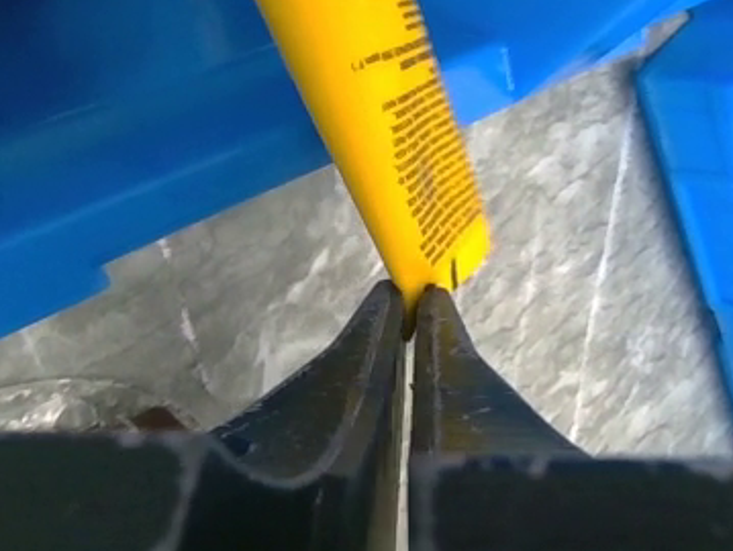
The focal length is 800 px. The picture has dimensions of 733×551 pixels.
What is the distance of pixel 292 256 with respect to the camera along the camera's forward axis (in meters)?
0.228

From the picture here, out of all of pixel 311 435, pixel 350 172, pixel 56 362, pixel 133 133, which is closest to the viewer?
pixel 311 435

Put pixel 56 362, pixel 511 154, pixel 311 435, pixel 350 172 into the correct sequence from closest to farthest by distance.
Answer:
pixel 311 435 → pixel 350 172 → pixel 56 362 → pixel 511 154

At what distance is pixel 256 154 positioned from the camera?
0.498 feet

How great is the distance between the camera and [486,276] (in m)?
0.275

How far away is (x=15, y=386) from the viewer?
0.195 m

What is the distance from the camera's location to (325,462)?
73mm

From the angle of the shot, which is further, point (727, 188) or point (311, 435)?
point (727, 188)

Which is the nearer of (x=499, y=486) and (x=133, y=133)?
(x=499, y=486)

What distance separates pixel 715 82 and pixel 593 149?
57 millimetres

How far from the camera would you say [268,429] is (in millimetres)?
83

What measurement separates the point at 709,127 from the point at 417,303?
16.3cm

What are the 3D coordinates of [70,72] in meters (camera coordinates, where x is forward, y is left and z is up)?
(0.179, 0.065, 0.045)

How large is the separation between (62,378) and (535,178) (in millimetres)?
162

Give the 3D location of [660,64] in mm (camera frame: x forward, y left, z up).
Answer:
(270, -104, 75)

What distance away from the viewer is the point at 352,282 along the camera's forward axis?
0.243 m

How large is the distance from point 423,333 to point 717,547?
85mm

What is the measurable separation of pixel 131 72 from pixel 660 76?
0.173m

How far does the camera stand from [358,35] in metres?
0.128

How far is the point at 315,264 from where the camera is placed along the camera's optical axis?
0.765 ft

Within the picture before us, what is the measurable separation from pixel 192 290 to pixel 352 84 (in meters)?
0.101

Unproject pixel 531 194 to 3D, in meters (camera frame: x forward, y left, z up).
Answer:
(0.277, -0.058, 0.028)

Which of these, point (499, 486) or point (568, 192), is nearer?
point (499, 486)
